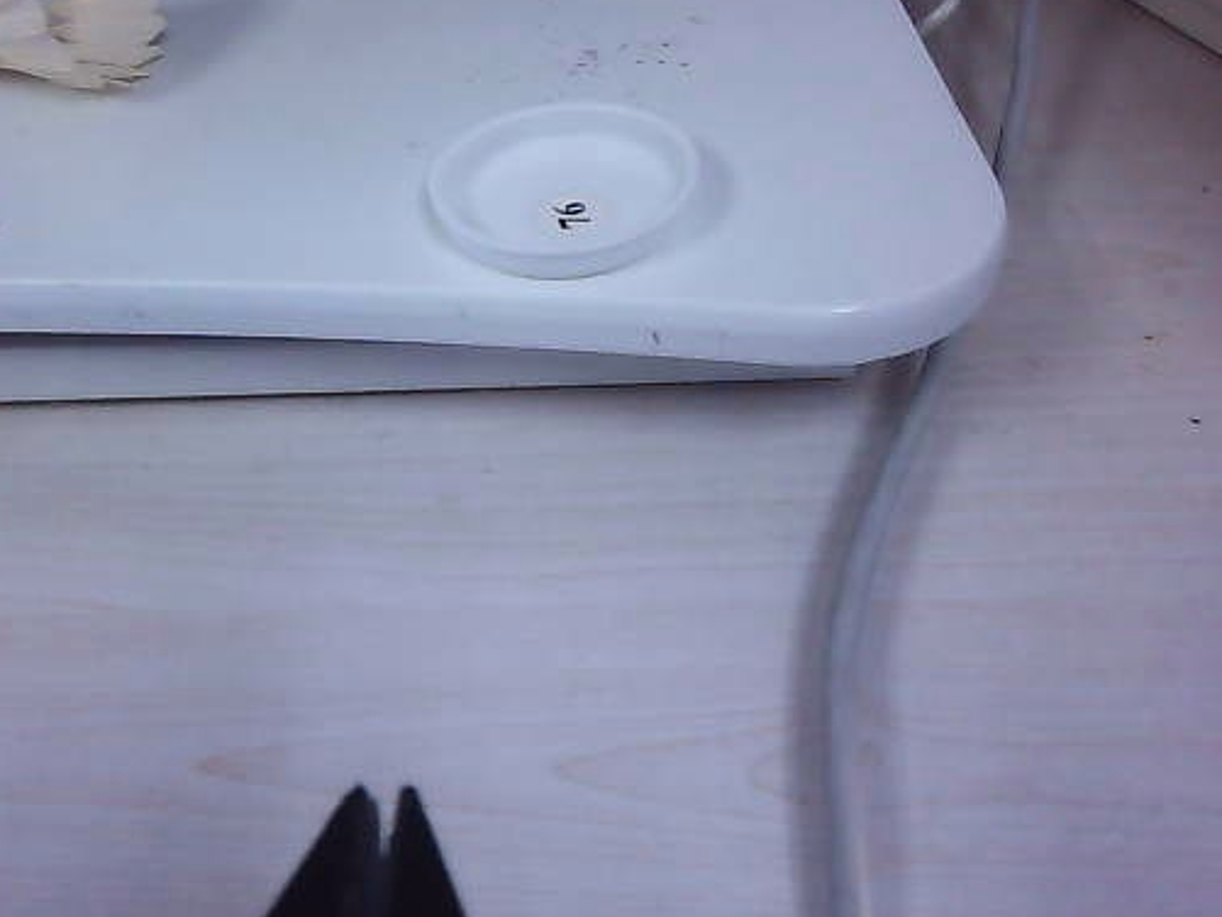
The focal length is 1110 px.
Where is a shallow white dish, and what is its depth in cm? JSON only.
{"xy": [567, 186], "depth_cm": 28.9}
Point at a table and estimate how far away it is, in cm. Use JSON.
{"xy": [310, 315], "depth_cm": 27.1}
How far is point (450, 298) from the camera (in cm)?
26.3
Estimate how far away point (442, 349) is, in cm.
29.0
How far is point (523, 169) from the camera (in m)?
0.297
